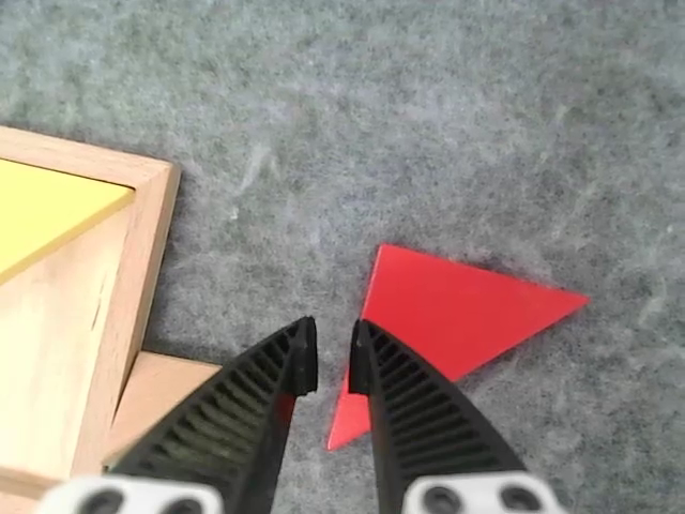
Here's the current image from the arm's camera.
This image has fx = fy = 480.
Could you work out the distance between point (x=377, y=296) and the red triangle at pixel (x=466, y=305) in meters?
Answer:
0.028 m
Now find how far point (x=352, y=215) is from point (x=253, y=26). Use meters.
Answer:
0.075 m
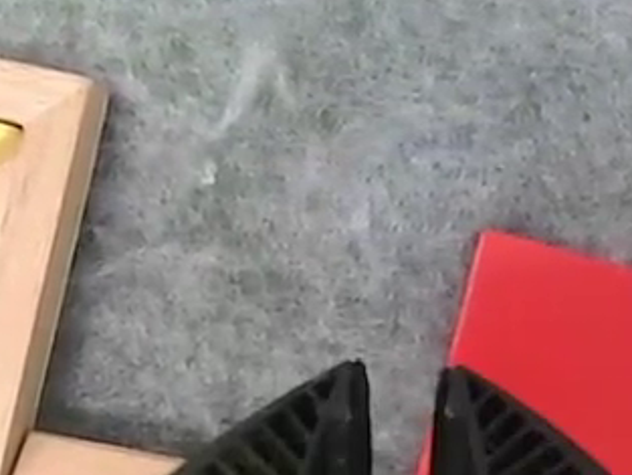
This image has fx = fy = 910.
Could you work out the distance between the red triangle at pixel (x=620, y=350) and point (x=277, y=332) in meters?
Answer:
0.060 m
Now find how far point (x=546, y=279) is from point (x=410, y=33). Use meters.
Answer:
0.051 m
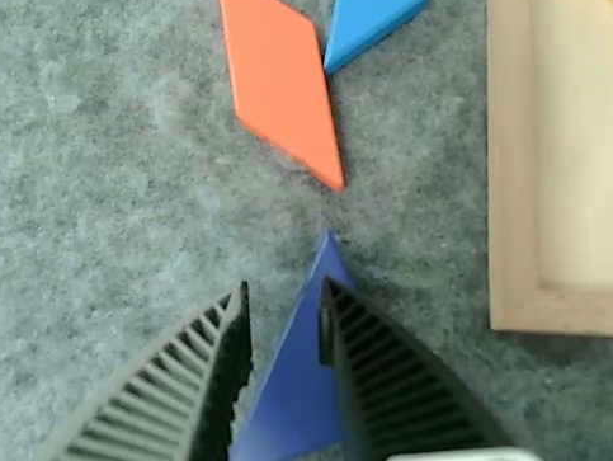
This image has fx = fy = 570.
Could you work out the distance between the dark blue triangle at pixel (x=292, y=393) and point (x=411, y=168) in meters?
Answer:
0.066 m
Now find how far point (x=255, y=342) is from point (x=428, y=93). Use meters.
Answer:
0.082 m
